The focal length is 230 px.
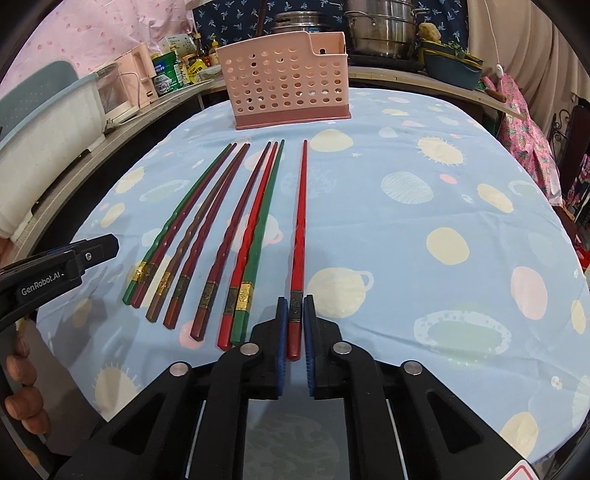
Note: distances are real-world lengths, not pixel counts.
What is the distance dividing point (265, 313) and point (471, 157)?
0.30m

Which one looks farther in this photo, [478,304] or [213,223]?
[213,223]

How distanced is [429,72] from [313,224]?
2.793 ft

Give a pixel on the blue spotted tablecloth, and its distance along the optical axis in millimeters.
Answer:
(423, 236), 149 millimeters

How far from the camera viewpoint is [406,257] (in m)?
0.14

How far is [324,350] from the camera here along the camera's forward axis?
3.14 inches

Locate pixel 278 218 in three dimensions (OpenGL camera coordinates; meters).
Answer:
(-0.014, 0.024, -0.180)

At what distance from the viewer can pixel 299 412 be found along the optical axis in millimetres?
92

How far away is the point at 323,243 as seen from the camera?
0.16 m

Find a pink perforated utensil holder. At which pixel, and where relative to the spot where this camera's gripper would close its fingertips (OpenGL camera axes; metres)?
(291, 96), offset (-0.009, 0.255, -0.150)

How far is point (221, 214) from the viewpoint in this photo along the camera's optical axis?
193 mm

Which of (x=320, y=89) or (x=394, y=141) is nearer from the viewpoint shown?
(x=394, y=141)

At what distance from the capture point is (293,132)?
279 millimetres

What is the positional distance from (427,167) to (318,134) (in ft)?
0.46

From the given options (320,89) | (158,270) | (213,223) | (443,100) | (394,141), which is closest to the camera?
(158,270)

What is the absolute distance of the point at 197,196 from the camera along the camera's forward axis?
0.22 meters

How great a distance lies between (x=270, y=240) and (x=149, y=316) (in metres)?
0.11

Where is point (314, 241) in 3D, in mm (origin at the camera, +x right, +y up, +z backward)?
(12, 5, -160)

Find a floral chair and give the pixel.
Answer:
[527, 147]

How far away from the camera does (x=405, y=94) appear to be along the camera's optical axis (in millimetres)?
417
